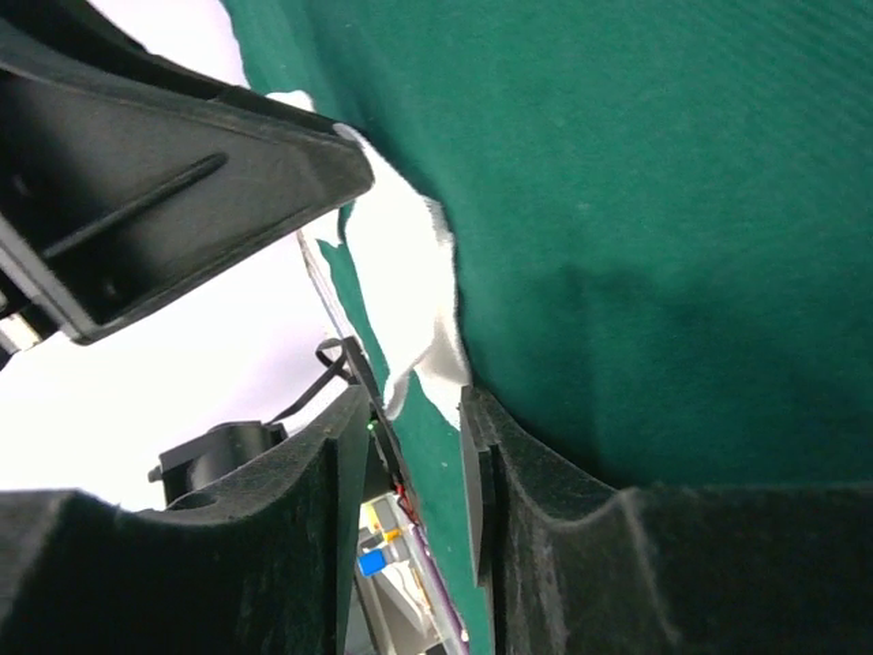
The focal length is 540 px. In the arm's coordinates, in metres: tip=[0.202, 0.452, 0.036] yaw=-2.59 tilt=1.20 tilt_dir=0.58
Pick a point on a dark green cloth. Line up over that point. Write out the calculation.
Dark green cloth: pixel (647, 167)
Going straight down, the gripper lands at: (443, 385)
Offset right in the image ≈ 0.038 m
Offset up in the image ≈ 0.094 m
Image right, in the arm's axes = (cos(yaw), sin(yaw)) = (cos(-2.59), sin(-2.59)) = (-0.852, -0.524)
Image up, in the arm's axes = (-sin(yaw), cos(yaw)) = (0.524, -0.852)
Move = offset right * image right + offset up * image up = 0.038 * (-0.852, -0.524) + 0.094 * (0.524, -0.852) = (0.017, -0.100) m
Goal = tip + move = (0.202, 0.452) + (0.017, -0.100) = (0.219, 0.352) m
Length of the move = sqrt(0.017^2 + (-0.100)^2) = 0.101 m
Already lined up (within 0.02 m)? 0.101 >= 0.02, so no
